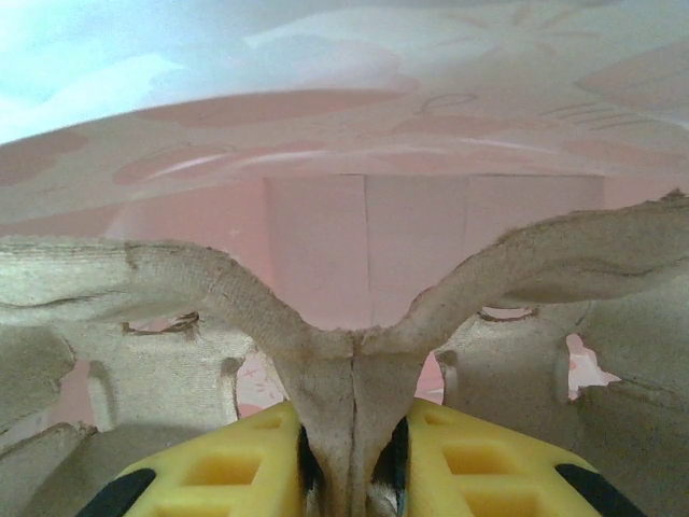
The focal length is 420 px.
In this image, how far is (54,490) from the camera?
0.108 m

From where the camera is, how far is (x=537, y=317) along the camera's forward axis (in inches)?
4.26

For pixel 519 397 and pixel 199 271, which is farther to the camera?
pixel 519 397

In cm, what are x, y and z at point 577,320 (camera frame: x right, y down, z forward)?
(6.0, 1.6, 10.9)

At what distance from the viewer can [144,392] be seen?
0.109 m

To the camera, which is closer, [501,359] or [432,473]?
[432,473]

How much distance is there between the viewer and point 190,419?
11.0cm

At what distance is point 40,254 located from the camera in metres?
0.071

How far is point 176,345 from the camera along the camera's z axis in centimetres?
10.6

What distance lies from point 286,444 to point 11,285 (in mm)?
56

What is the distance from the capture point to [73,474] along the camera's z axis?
4.40 inches

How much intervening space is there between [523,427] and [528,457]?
5.3 cm

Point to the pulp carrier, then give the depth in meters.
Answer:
(350,366), 0.073 meters

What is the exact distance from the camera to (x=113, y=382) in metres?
0.109

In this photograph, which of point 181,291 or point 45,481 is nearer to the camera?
point 181,291

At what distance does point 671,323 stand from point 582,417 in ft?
0.110

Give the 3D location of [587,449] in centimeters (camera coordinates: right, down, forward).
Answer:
(6.5, 5.2, 11.2)

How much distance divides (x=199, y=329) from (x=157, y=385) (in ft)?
0.064
